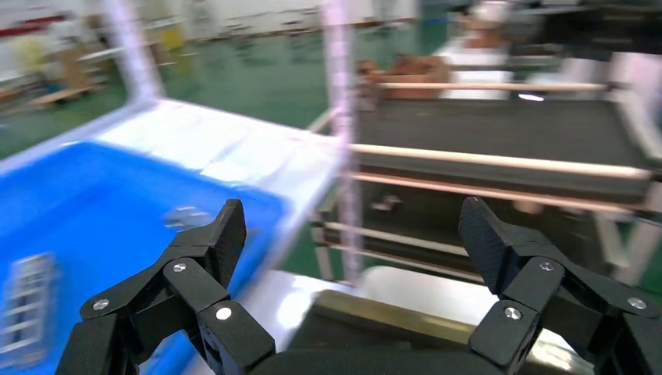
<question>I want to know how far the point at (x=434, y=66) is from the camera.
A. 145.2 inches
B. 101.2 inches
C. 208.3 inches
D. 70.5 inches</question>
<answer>D</answer>
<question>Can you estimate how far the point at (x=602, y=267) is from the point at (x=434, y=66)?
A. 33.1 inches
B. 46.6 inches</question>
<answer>B</answer>
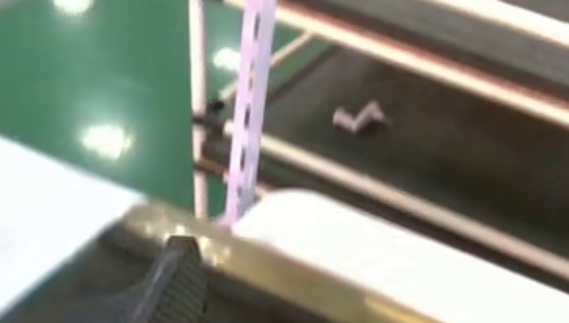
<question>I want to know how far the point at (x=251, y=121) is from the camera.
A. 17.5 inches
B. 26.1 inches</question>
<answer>B</answer>
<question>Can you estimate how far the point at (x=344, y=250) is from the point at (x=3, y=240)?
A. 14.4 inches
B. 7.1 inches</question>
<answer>A</answer>
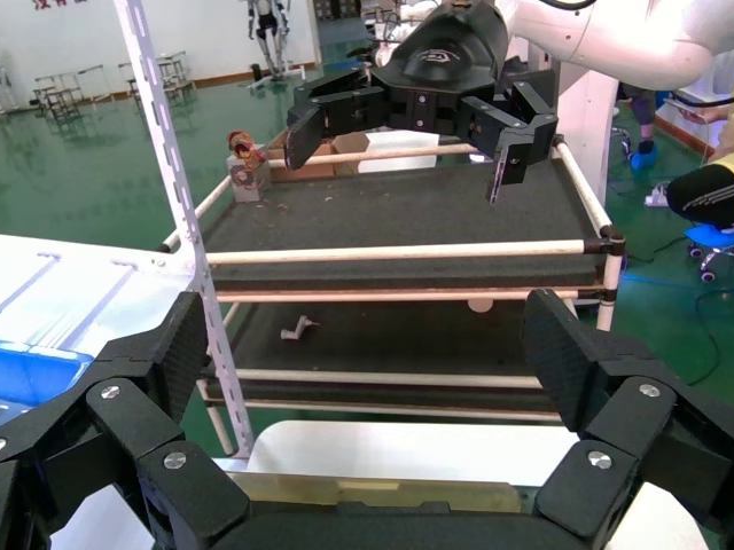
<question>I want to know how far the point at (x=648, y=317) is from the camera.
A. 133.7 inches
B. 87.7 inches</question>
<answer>B</answer>
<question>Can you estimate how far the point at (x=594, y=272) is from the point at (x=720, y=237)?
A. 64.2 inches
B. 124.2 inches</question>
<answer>A</answer>
